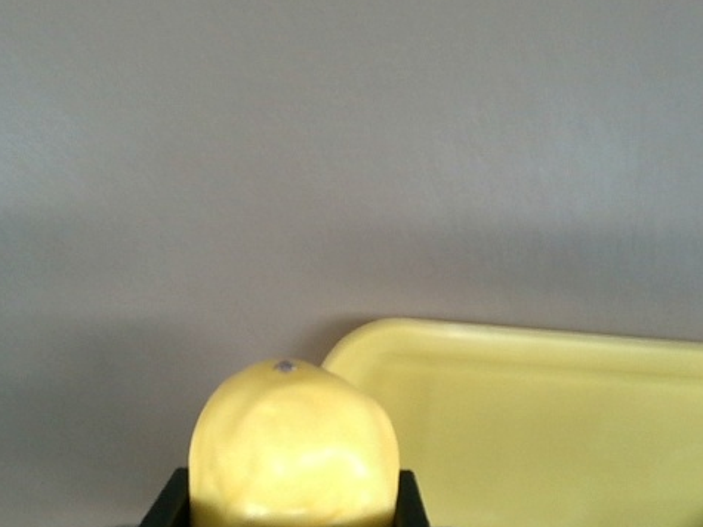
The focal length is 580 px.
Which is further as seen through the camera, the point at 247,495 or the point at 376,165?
the point at 376,165

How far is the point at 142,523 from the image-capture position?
0.12 meters

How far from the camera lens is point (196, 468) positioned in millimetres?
135

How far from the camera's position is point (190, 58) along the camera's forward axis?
9.69 inches

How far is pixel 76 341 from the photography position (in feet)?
0.82

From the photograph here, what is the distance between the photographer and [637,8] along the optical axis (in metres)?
0.26

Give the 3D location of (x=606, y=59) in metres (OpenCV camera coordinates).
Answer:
(0.112, -0.090, 0.264)

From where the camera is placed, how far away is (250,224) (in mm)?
254

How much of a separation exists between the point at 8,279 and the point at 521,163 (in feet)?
0.77

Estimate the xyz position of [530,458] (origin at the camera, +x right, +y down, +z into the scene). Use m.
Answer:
(0.088, 0.096, 0.277)

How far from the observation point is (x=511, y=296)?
27.2cm

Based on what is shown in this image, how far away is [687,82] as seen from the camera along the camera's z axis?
0.884 ft

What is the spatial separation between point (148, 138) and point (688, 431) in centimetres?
29.3

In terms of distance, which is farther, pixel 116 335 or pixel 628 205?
pixel 628 205

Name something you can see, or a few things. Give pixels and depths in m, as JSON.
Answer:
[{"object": "potato", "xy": [292, 495], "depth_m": 0.125}]

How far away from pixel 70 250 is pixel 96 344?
0.04m

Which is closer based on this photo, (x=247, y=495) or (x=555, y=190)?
(x=247, y=495)

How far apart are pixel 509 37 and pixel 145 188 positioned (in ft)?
0.56
